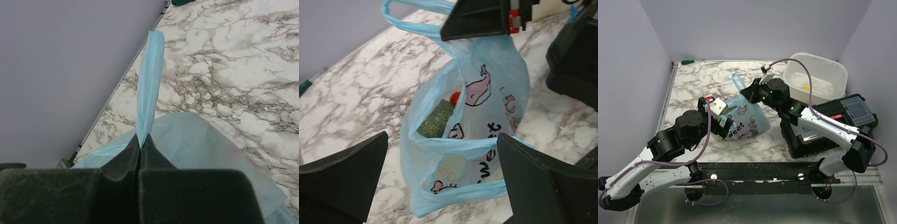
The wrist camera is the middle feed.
the green melon at 434,119 camera range (metres) = 0.37
camera-to-surface at 348,136 distance (metres) = 0.53
which farther the surface at 575,62 or the surface at 381,116 = surface at 381,116
distance the surface at 481,76 to the green melon at 434,119 (metres) = 0.16
